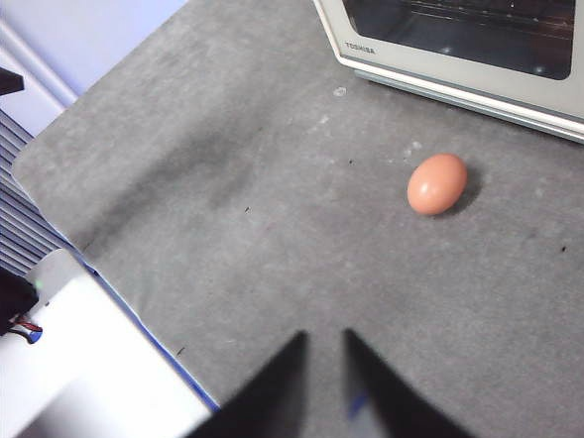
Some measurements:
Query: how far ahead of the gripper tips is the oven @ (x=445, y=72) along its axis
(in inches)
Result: Estimated 13.0 in.
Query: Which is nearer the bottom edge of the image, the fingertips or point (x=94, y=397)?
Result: Point (x=94, y=397) is nearer the bottom of the image than the fingertips.
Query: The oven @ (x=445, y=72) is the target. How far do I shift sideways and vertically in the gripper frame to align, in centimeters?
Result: The gripper should go 11.0 cm to the right and 6.3 cm up.
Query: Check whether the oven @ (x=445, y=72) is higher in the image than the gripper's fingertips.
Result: Yes.
